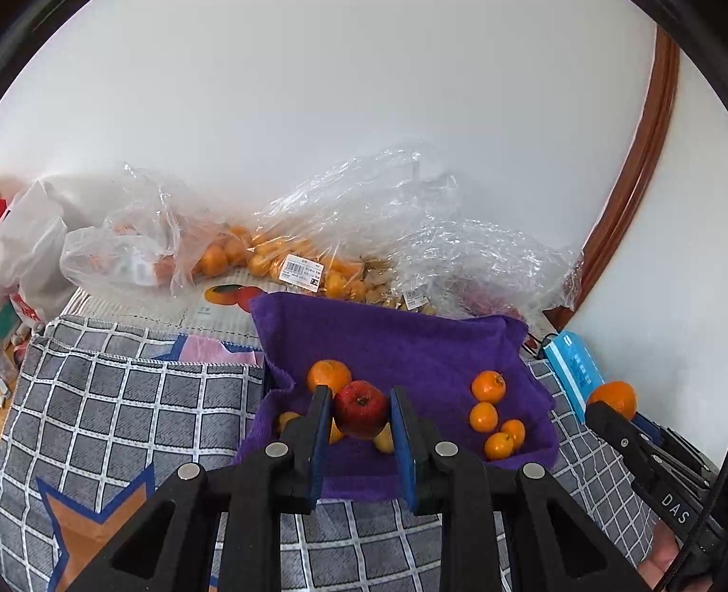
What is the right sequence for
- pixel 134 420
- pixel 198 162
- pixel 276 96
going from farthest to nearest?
pixel 198 162 → pixel 276 96 → pixel 134 420

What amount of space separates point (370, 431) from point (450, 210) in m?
0.388

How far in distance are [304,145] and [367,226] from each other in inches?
5.96

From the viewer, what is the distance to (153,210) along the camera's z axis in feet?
0.668

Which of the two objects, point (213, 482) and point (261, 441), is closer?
point (213, 482)

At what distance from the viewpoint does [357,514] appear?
0.607 ft

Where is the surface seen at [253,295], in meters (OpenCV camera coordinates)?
(-0.138, -0.002, 0.348)

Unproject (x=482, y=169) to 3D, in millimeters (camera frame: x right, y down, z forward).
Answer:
(199, -216, 431)

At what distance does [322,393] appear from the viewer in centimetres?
10.2

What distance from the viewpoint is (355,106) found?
13.69 inches

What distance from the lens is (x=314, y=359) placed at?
0.296 meters

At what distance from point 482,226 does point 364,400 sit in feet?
1.046

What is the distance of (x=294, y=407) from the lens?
0.791ft

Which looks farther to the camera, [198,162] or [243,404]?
[198,162]

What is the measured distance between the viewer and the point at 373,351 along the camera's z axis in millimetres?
334

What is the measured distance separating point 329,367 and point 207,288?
0.195 m

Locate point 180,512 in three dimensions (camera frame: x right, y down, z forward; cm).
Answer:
(-4.1, 4.7, 4.2)

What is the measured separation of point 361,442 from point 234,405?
0.384ft

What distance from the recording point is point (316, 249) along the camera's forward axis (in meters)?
0.378

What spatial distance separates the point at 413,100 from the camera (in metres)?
0.352

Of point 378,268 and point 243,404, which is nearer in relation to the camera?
point 243,404

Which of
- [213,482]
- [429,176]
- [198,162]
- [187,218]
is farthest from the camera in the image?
[429,176]

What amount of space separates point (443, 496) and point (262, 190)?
430mm
